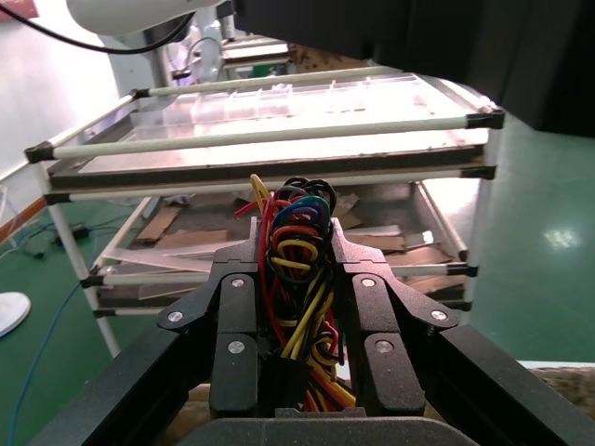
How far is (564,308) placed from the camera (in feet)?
5.48

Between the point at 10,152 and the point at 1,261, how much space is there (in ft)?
2.55

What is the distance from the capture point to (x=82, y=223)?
252.3 cm

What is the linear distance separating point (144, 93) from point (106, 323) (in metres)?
0.88

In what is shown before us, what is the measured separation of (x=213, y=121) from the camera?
1317 millimetres

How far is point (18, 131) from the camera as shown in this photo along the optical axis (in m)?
2.65

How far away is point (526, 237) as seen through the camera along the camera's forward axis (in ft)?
6.92

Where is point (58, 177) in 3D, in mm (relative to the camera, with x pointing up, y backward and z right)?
(115, -987, -611)

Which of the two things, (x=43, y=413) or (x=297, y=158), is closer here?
(x=297, y=158)

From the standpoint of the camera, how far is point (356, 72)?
4.846 ft

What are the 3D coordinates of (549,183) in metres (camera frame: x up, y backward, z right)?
(0.239, -2.577, 1.528)

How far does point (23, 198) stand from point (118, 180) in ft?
7.40

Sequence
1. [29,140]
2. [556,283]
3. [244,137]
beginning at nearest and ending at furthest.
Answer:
1. [244,137]
2. [556,283]
3. [29,140]

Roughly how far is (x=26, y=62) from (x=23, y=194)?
3.098 feet

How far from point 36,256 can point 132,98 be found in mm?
1430

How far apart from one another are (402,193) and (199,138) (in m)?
0.94

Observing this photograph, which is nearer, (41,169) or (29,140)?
(41,169)

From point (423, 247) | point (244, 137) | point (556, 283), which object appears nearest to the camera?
point (244, 137)

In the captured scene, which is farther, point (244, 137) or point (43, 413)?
point (43, 413)

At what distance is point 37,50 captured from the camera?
111.56 inches

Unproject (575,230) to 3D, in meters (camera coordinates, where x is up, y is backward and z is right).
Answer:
(-0.041, -2.126, 1.387)

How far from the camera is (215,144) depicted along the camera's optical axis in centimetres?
92.3

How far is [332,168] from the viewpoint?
95.2 cm
